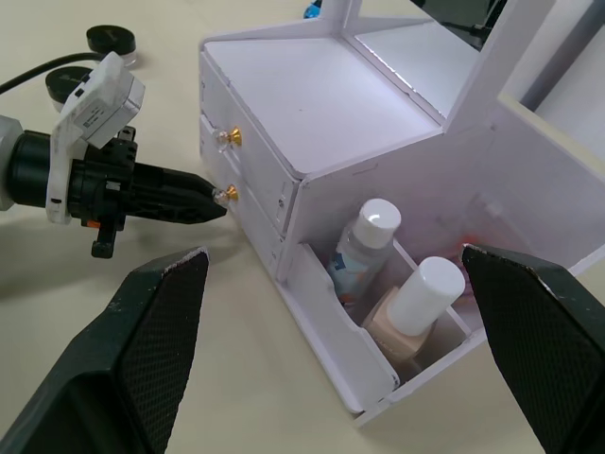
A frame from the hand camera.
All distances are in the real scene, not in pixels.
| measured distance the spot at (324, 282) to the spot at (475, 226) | 17.4 cm |
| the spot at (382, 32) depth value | 34.7 cm |
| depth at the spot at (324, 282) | 23.1 cm |
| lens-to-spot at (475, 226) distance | 33.0 cm |
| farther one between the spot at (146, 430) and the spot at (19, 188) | The spot at (19, 188) |
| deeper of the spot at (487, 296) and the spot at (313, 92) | The spot at (313, 92) |
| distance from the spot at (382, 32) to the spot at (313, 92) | 14.0 cm |
